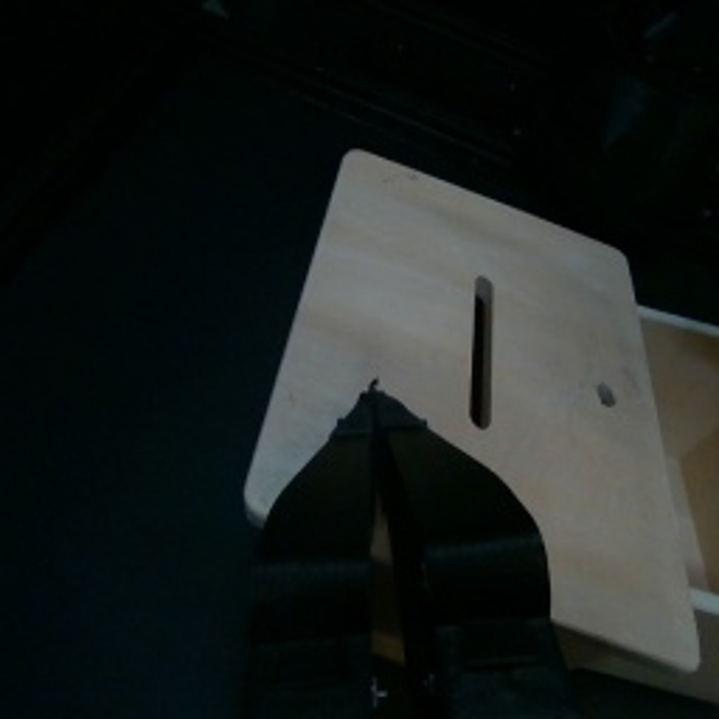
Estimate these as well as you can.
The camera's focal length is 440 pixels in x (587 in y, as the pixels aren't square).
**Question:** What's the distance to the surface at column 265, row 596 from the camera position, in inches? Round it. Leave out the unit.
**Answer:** 3

